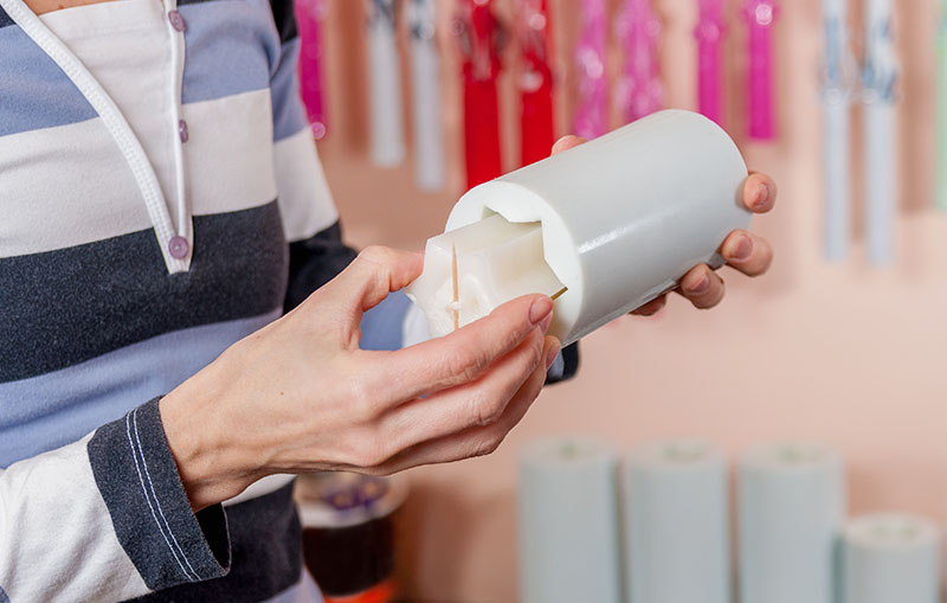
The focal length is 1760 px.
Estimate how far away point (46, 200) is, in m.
0.77
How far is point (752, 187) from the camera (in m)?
0.85
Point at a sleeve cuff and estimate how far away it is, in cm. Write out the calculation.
Location: (154, 502)
Edge pixels: (111, 424), (197, 581)
Apparent span = sqrt((197 - 111)**2 + (581 - 424)**2) = 179 px
True span ~ 7.2 cm
Distance = focal length * true span / apparent span = 1760 * 7.2 / 179 = 70.8 cm
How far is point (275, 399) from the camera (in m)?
0.68
